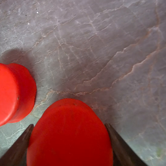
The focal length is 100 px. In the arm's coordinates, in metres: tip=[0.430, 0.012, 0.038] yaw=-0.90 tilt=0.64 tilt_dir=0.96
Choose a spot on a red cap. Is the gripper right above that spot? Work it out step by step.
Red cap: pixel (69, 141)
Where the gripper would land: (68, 131)
Gap right in the image: about 0.007 m
Gap up in the image: about 0.005 m (as if seen from straight overhead; perspective puts the point's pixel below the landing spot)
Image right, in the arm's axes = (cos(yaw), sin(yaw)) = (cos(-0.90), sin(-0.90)) = (0.622, -0.783)
Image up, in the arm's axes = (-sin(yaw), cos(yaw)) = (0.783, 0.622)
Move = gap right * image right + gap up * image up = 0.007 * (0.622, -0.783) + 0.005 * (0.783, 0.622) = (0.008, -0.002) m
Target = tip + move = (0.430, 0.012) + (0.008, -0.002) = (0.438, 0.010) m
Distance to move = sqrt(0.008^2 + (-0.002)^2) = 0.008 m
Lined up (within 0.02 m)? 0.008 < 0.02, so yes
